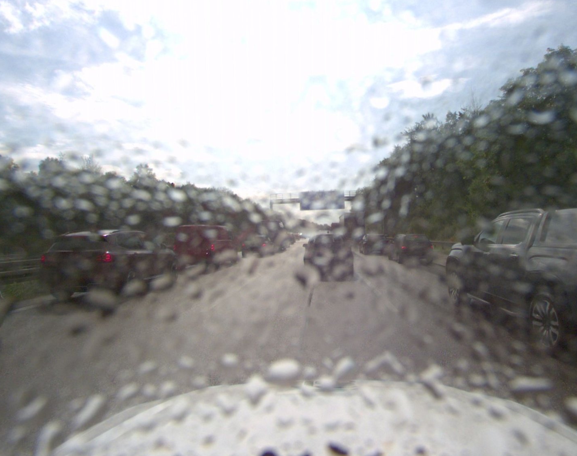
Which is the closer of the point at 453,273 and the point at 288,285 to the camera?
the point at 453,273

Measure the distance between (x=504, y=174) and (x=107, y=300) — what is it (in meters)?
25.3

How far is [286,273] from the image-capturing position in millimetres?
14970

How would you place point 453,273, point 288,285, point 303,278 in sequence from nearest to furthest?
point 453,273 < point 288,285 < point 303,278

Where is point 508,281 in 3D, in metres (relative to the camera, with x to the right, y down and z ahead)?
(3.30, 0.79, 5.63)

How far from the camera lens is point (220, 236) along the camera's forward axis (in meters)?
18.0

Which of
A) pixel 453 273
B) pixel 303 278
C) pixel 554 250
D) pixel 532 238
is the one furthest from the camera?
pixel 303 278

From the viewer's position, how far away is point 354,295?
30.2 ft

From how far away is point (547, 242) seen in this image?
4733mm

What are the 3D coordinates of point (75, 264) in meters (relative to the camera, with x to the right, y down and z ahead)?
(-4.70, 0.80, 9.21)

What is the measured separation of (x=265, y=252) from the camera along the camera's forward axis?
25.8 m

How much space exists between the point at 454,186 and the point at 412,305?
117ft

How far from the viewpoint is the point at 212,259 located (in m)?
16.9

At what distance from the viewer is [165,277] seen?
12.4 meters

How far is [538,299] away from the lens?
4.70m

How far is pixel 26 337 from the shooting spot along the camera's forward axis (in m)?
6.28

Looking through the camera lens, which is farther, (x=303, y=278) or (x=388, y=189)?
(x=388, y=189)

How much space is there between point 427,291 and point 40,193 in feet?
291

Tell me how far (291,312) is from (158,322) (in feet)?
7.66

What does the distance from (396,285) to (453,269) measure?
332cm

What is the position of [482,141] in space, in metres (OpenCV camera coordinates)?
(14.29, -6.27, 27.87)

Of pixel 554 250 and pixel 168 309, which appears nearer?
pixel 554 250

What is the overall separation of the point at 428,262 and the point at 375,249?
24.6 feet
